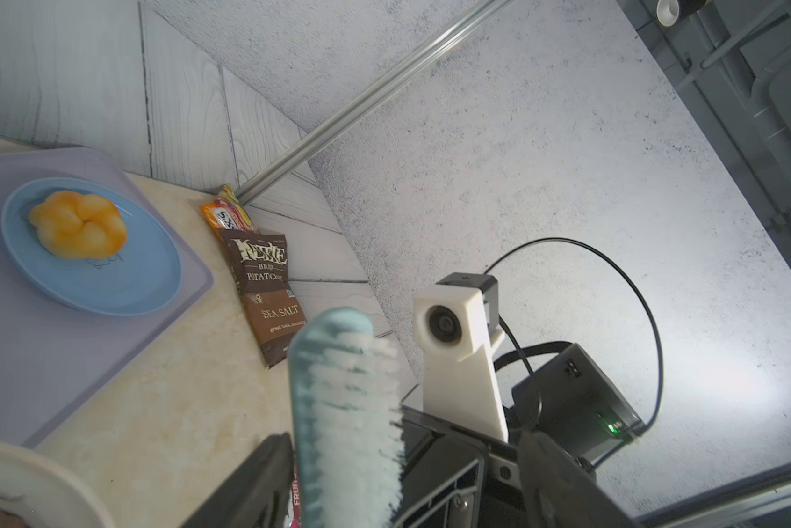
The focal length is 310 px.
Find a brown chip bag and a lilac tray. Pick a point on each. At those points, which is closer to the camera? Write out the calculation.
Brown chip bag: pixel (257, 253), depth ≈ 63.3 cm
Lilac tray: pixel (29, 355), depth ≈ 31.8 cm
Comparison: 31.8 < 63.3
Answer: lilac tray
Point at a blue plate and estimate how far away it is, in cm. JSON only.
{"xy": [123, 285], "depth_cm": 42.2}
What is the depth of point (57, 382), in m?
0.327
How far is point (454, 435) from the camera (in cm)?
15.7
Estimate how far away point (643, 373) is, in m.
0.715
